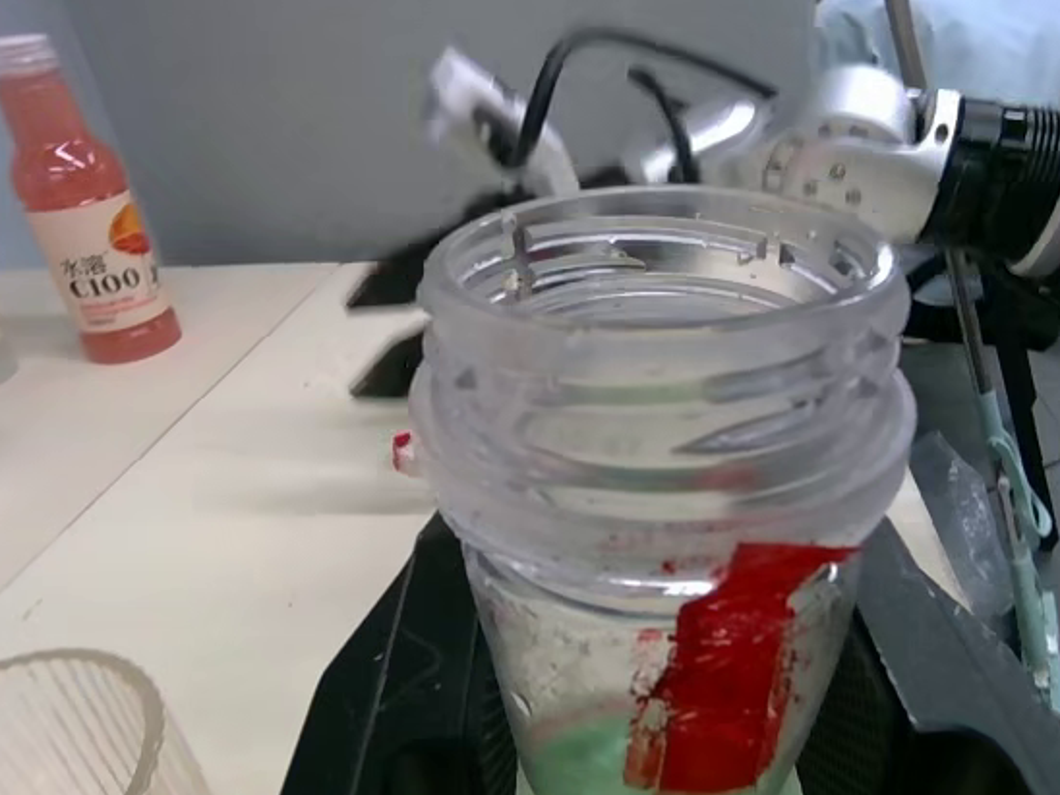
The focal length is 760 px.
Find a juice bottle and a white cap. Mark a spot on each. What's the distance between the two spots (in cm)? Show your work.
Juice bottle: at (70, 182), depth ≈ 46.7 cm
White cap: at (28, 53), depth ≈ 43.9 cm
Gap across the image ≈ 6.7 cm
Depth gap = 46.7 − 43.9 = 2.8 cm
Straight-line distance = √(gap across the image² + depth gap²) = √(6.7² + 2.8²) = 7.3 cm
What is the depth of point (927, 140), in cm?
27.7
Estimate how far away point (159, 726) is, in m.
0.145
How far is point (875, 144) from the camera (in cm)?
27.7
